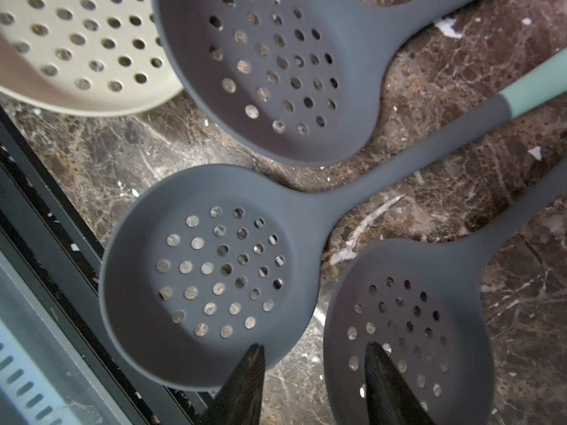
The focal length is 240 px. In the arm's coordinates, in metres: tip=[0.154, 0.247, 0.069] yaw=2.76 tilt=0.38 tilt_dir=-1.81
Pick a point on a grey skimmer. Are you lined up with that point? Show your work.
Grey skimmer: pixel (203, 272)
Where the gripper would land: (317, 308)
Offset right in the image ≈ -0.060 m
Offset up in the image ≈ 0.021 m
Image right, in the arm's axes = (cos(yaw), sin(yaw)) = (cos(2.76), sin(2.76)) = (-0.928, 0.372)
Image up, in the arm's axes = (-sin(yaw), cos(yaw)) = (-0.372, -0.928)
Move = offset right · image right + offset up · image up = -0.060 · (-0.928, 0.372) + 0.021 · (-0.372, -0.928) = (0.048, -0.042) m
Target = tip + move = (0.154, 0.247) + (0.048, -0.042) = (0.202, 0.205) m
Length of the move = √(0.048² + (-0.042)²) = 0.064 m
Lined up (within 0.02 m)? 0.064 ≥ 0.02, so no
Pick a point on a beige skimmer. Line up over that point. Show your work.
Beige skimmer: pixel (67, 48)
Where the gripper would land: (317, 308)
Offset right in the image ≈ -0.122 m
Offset up in the image ≈ 0.126 m
Image right, in the arm's axes = (cos(yaw), sin(yaw)) = (cos(2.76), sin(2.76)) = (-0.928, 0.372)
Image up, in the arm's axes = (-sin(yaw), cos(yaw)) = (-0.372, -0.928)
Move = offset right · image right + offset up · image up = -0.122 · (-0.928, 0.372) + 0.126 · (-0.372, -0.928) = (0.066, -0.162) m
Target = tip + move = (0.154, 0.247) + (0.066, -0.162) = (0.220, 0.085) m
Length of the move = √(0.066² + (-0.162)²) = 0.175 m
Already lined up (within 0.02 m)? 0.175 ≥ 0.02, so no
